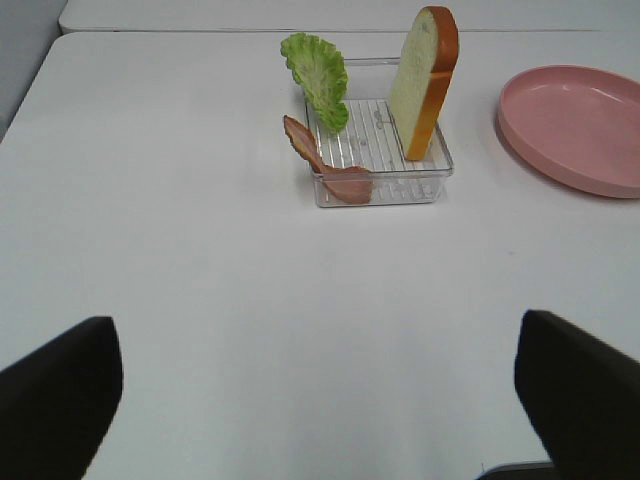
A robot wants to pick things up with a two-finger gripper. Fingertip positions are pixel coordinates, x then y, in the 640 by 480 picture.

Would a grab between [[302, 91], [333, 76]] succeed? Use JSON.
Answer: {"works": false, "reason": "too_narrow"}

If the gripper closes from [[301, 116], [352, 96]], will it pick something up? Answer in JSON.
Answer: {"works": true}

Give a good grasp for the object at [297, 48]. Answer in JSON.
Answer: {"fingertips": [[289, 104], [349, 78]]}

